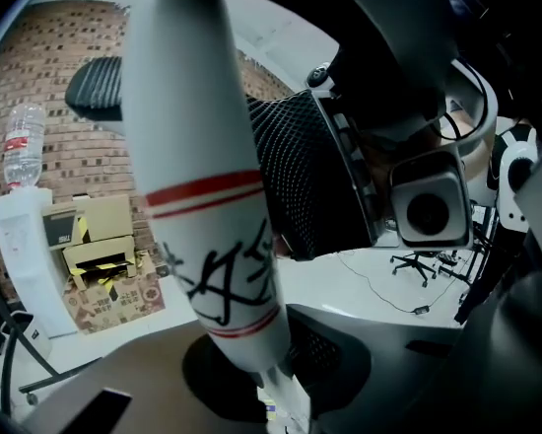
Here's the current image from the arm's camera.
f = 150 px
Which would the camera see as farther away: pixel column 334, row 276 or pixel column 387, row 255?

Pixel column 387, row 255.

Tell me the distance between pixel column 387, row 255 and pixel column 168, row 281. I need it in cm. A rough figure will do.

285 centimeters.

Where along the depth axis is pixel column 168, row 281, counting from the camera? I need it in cm. A rough figure will do.

109 centimeters.

How far is pixel column 289, row 269 located from pixel column 354, row 298? I need it in cm. A rough figure will do.

70 centimeters.

the depth at pixel column 181, row 303? I need it in cm. A rough figure will do.

90 centimeters.

